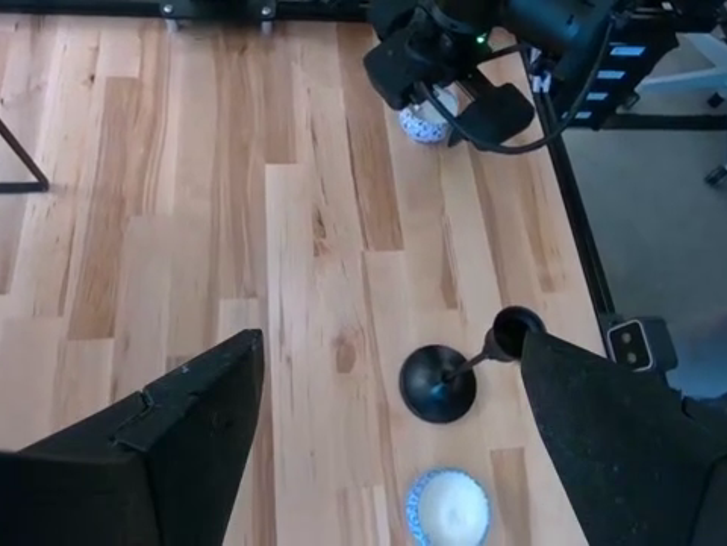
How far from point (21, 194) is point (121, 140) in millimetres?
107

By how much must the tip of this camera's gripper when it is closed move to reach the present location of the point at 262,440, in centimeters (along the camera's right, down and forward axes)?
(-9.1, 11.9, 29.3)

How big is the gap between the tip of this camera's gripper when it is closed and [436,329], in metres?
0.360

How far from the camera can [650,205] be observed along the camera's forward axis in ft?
5.661

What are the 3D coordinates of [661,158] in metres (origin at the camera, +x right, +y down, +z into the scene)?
(1.095, -0.421, 1.824)

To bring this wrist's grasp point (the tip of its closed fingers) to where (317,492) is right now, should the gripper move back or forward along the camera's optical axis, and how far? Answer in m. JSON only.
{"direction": "forward", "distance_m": 0.284}

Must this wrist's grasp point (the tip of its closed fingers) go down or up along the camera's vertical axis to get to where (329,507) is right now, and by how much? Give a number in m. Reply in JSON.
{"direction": "down", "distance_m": 0.168}

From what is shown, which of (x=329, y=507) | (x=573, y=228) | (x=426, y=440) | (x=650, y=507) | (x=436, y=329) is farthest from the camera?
(x=573, y=228)

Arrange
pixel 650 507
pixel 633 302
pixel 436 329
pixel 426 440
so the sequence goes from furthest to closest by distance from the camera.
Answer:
pixel 633 302 → pixel 436 329 → pixel 426 440 → pixel 650 507

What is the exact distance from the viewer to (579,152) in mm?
1774

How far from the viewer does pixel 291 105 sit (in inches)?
21.41

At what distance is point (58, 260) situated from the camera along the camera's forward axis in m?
0.437

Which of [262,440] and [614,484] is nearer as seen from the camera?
[614,484]

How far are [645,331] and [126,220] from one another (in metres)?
0.485

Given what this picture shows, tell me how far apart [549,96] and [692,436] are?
61.3 cm

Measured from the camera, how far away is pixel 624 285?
1572 mm

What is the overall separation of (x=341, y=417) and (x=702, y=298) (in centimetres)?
162.2

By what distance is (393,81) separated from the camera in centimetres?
41.4

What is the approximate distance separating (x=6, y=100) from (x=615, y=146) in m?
1.871

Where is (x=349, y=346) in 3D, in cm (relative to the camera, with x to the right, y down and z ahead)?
(-1.3, 6.7, 44.4)

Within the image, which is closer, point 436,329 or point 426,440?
point 426,440

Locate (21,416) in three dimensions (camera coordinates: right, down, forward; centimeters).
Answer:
(-27.5, 11.5, 38.3)

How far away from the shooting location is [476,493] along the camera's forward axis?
38.0cm

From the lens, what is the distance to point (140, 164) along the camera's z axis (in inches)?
19.20

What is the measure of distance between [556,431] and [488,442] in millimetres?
361

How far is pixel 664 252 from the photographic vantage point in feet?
5.412

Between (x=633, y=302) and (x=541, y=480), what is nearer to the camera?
(x=541, y=480)
